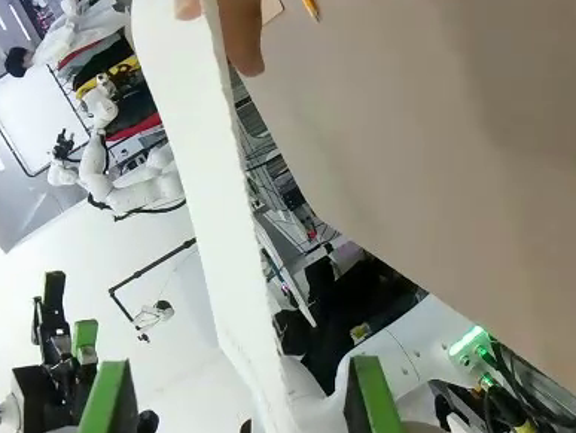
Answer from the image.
Query: how much further back is the spot at pixel (482, 396) compared to the spot at pixel (343, 152)
(Unit: cm) Number only.
Result: 30.8
Query: Distance, the spot at pixel (487, 106) to the spot at pixel (21, 212)? (Unit: cm) Number only.
Result: 519.4
Query: Hey, which is nearer the camera, the spot at pixel (420, 142) or the spot at pixel (520, 201)?
Result: spot at pixel (520, 201)
Query: Check whether the distance from the camera to the spot at pixel (487, 106) exceeds 20 cm. (yes/no)
Result: Yes.
Query: What's the camera's distance to the spot at pixel (21, 212)? (Unit: cm) Number only.
Result: 475.6
